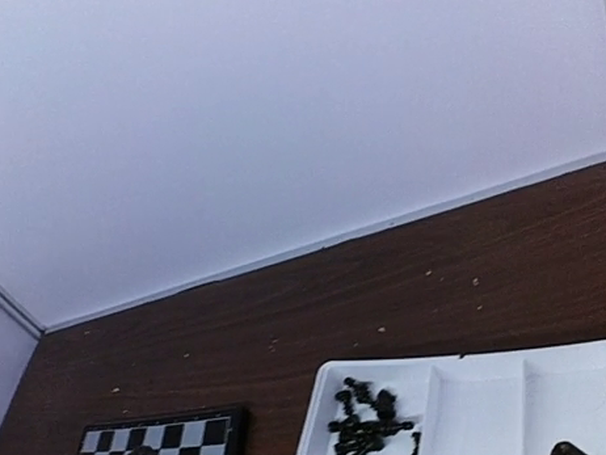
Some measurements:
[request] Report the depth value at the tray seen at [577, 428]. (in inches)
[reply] Approx. 11.0 inches
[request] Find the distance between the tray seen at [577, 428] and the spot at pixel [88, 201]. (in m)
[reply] Approx. 0.692 meters
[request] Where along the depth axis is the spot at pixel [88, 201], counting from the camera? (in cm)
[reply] Approx. 64.5 centimeters
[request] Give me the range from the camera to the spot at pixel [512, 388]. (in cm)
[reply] Approx. 33.5 centimeters
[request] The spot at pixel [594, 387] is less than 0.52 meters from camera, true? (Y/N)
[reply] Y
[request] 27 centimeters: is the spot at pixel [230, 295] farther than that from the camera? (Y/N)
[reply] Y
